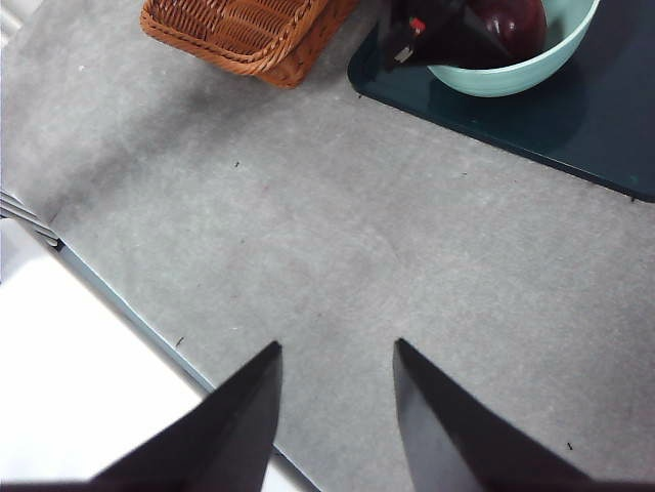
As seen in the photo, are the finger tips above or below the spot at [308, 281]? below
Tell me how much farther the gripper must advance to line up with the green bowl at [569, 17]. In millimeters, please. 241 mm
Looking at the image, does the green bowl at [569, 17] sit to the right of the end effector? yes
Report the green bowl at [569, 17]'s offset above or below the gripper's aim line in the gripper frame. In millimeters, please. 102 mm up
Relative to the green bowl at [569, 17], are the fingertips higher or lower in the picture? lower
